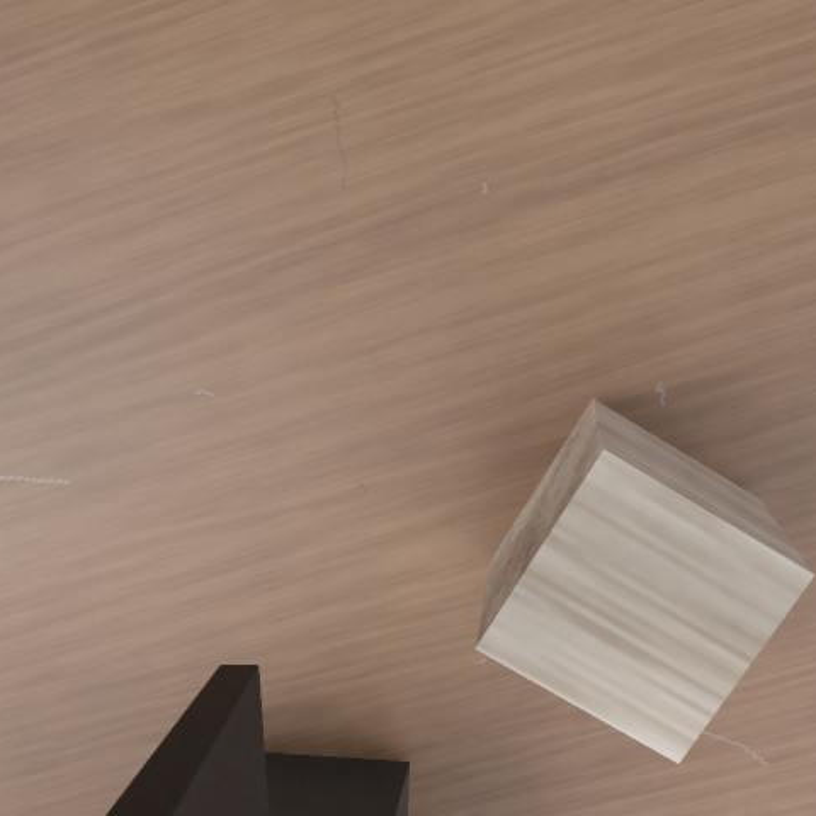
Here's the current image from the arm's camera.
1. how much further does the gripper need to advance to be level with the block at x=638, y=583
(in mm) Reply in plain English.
Measured along the approach axis, the fingertips are short of the block at x=638, y=583 by 18 mm.
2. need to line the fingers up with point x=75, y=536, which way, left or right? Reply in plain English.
For alignment with point x=75, y=536, the direction of travel is left.
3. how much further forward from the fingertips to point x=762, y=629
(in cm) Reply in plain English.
To be level with point x=762, y=629, the gripper must still advance 1.7 cm.
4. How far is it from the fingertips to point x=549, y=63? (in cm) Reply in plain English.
The Euclidean distance from the gripper fingertips to point x=549, y=63 is 11.6 cm.
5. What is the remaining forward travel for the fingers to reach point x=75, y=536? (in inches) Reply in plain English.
Point x=75, y=536 lies ahead of the gripper tips, along the gripper axis, by 2.4 in.
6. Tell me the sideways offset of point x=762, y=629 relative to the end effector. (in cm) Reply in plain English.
Seen from the wrist camera, point x=762, y=629 is offset from the fingertips by 2.8 cm to the right.
